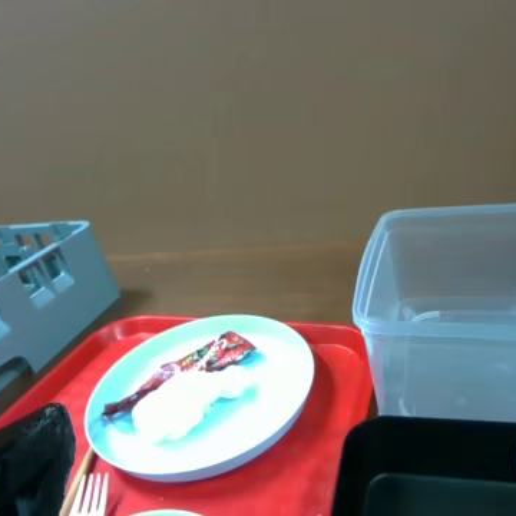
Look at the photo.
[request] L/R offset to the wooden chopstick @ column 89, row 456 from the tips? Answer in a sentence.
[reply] The horizontal offset in the image from the tool tip to the wooden chopstick @ column 89, row 456 is 155 mm left.
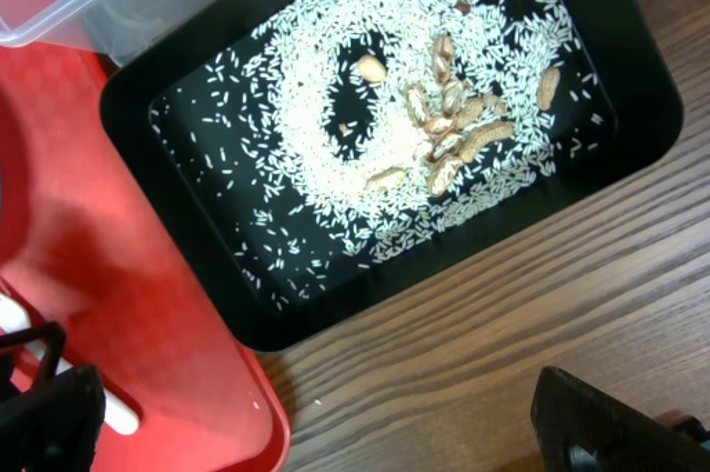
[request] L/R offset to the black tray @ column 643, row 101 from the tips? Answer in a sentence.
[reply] The horizontal offset in the image from the tool tip to the black tray @ column 643, row 101 is 174 mm right.
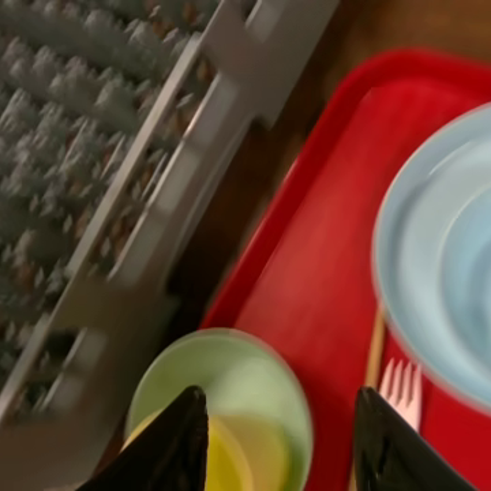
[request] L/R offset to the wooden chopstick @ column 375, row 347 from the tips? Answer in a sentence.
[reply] The horizontal offset in the image from the tool tip to the wooden chopstick @ column 375, row 347 is 58 mm right.
